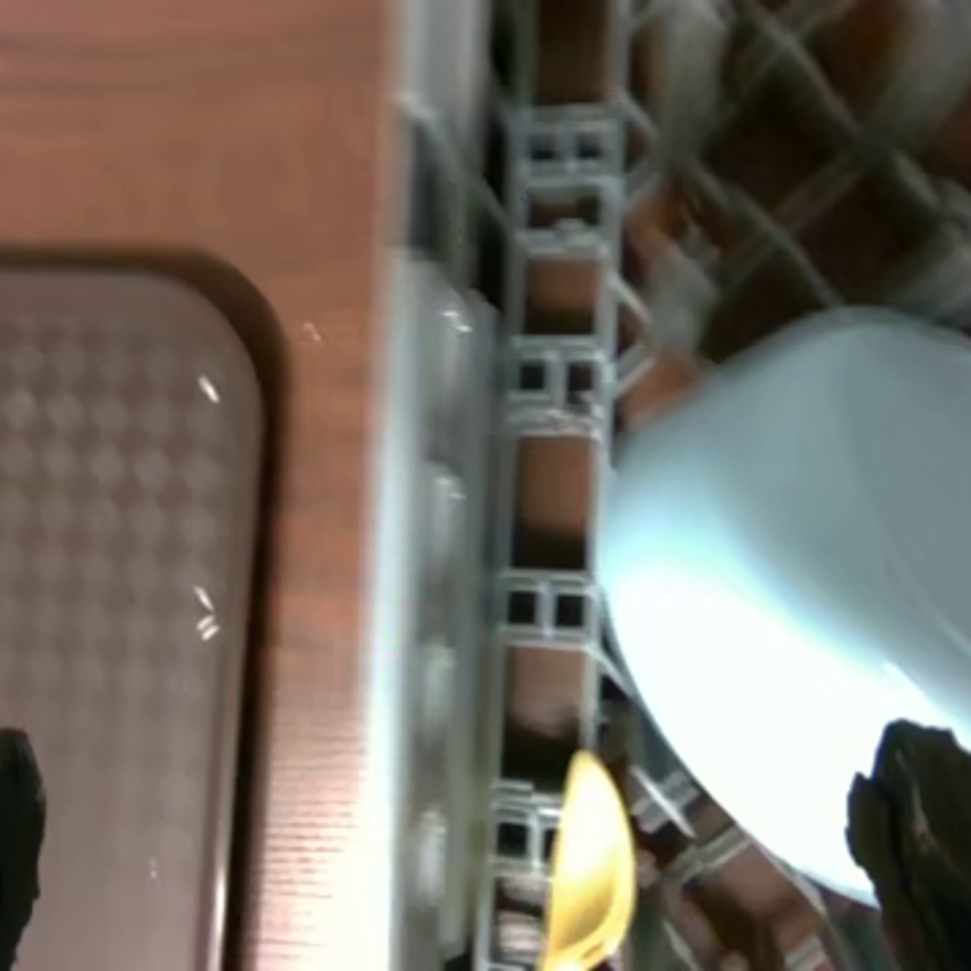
> Please find the distance between the pale yellow spoon at x=592, y=899 and the gripper's fingertips.
[a] 5.4 cm [b] 27.2 cm [c] 9.3 cm [d] 15.9 cm
[d] 15.9 cm
